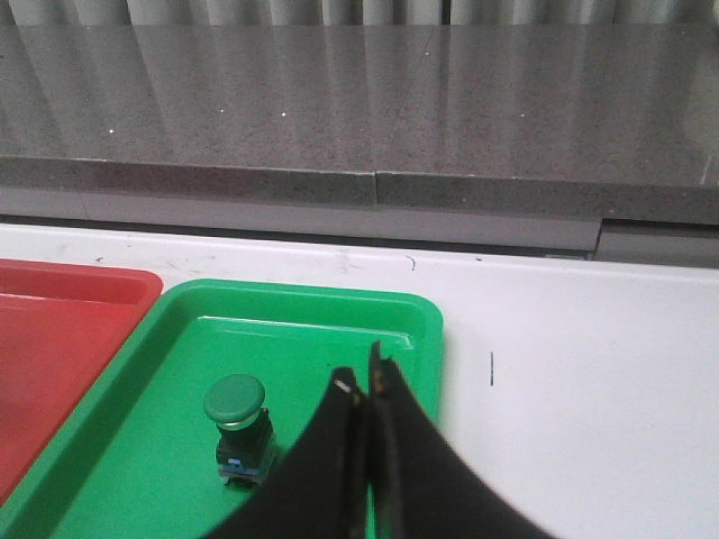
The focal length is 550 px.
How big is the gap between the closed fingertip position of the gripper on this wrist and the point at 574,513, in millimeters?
304

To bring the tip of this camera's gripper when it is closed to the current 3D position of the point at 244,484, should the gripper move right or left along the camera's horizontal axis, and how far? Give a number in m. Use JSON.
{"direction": "left", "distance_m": 0.079}

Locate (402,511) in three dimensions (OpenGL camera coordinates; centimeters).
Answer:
(0.5, -3.0, -6.6)

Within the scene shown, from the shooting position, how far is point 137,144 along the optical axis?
2.140ft

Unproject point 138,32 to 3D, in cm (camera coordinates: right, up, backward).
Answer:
(-44.2, 45.6, -113.4)

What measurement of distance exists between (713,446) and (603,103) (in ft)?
1.445

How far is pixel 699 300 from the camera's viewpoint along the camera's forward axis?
20.39 inches

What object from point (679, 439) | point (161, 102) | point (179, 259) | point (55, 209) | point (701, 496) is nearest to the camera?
point (701, 496)

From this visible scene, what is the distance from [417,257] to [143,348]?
0.951ft

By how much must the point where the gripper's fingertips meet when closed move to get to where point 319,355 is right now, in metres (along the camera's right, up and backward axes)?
(-0.035, -0.054, -0.362)

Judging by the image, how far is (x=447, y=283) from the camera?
1.828ft

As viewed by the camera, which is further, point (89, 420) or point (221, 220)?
point (221, 220)

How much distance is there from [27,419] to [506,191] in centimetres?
45.9

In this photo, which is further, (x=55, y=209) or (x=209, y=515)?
(x=55, y=209)

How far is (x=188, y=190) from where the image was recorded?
62.0cm

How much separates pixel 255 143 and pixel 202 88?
0.778 feet

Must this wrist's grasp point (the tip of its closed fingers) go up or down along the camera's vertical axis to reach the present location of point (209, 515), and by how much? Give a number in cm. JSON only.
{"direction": "down", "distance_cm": 13.6}

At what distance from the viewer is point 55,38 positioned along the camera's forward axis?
44.10 inches

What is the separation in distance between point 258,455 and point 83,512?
12.2 centimetres

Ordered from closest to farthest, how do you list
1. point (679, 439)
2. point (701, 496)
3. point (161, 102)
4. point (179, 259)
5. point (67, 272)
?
1. point (701, 496)
2. point (679, 439)
3. point (67, 272)
4. point (179, 259)
5. point (161, 102)

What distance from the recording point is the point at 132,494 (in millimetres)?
376

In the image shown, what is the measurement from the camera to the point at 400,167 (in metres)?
0.568

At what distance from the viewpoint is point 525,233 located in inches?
22.85

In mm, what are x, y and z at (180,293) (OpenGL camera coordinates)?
(-164, -35, -517)

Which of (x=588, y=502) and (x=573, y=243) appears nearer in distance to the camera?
(x=588, y=502)

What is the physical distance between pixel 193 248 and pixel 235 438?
1.084 feet

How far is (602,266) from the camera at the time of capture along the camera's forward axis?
1.865 feet
